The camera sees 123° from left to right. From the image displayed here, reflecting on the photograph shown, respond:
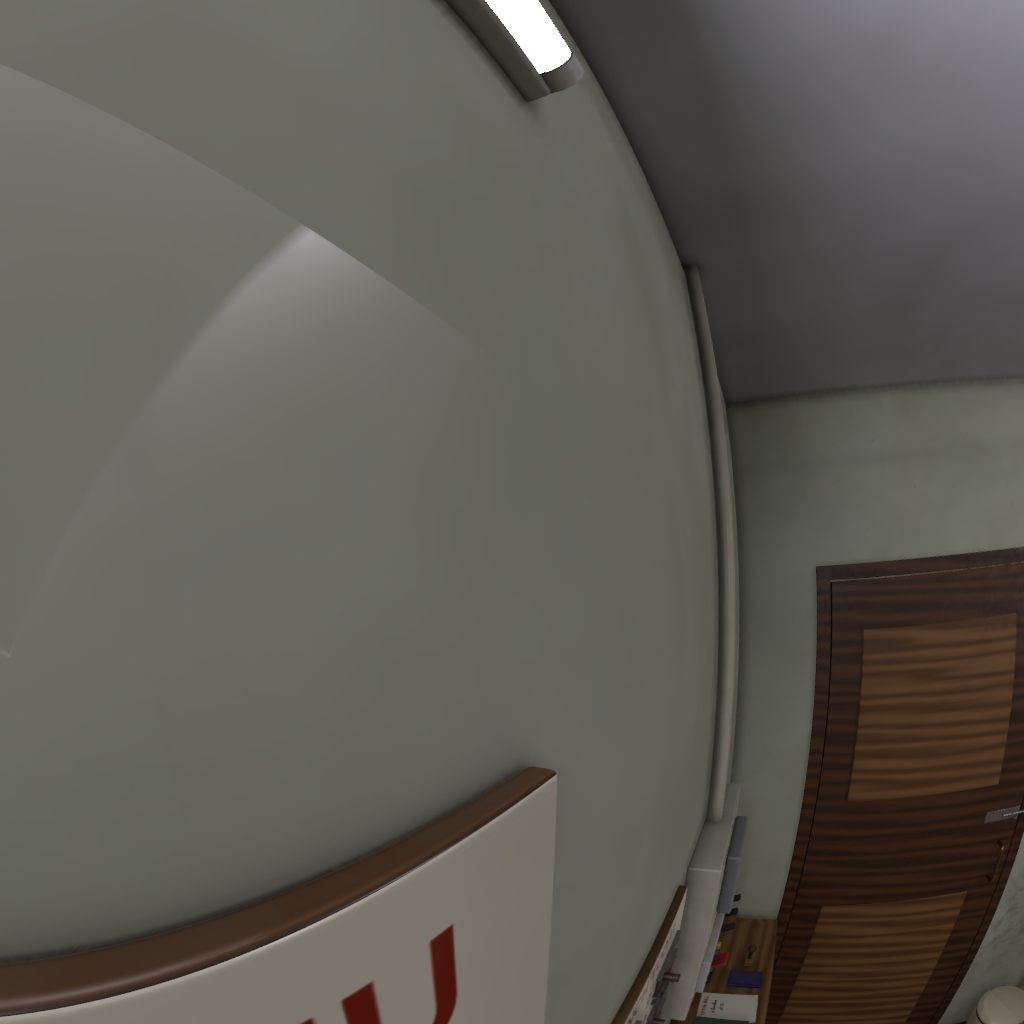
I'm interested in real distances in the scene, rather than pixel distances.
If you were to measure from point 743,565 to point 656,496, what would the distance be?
120.5 cm

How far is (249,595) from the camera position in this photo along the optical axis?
70mm

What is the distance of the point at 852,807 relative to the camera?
101.7 centimetres

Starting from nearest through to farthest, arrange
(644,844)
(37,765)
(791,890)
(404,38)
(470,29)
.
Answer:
(37,765) < (404,38) < (470,29) < (644,844) < (791,890)

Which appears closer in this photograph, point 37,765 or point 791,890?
point 37,765

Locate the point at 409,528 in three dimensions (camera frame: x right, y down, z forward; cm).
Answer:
(-2.3, 0.4, 10.7)

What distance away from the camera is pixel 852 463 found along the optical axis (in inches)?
47.82

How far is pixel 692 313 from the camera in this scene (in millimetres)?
789

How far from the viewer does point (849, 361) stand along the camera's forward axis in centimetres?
106.6

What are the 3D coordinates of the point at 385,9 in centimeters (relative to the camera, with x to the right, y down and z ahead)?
(-4.5, -17.8, 9.7)

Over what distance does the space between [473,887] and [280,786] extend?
0.196 ft

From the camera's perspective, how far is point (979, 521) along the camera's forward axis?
963 mm

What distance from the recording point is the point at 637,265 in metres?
0.383

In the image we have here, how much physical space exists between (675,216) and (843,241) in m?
0.339

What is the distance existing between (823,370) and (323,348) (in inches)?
57.75

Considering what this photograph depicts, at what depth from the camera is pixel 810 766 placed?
1123mm

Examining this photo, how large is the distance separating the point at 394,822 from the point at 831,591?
4.903 feet

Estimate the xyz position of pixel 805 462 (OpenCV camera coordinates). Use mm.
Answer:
(919, -155, 1295)

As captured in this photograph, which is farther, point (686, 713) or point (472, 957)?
point (686, 713)

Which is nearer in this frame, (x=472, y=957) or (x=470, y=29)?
(x=472, y=957)

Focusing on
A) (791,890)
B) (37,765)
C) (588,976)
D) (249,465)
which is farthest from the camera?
(791,890)

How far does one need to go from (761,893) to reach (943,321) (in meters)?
1.805

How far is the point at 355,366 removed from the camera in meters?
0.095
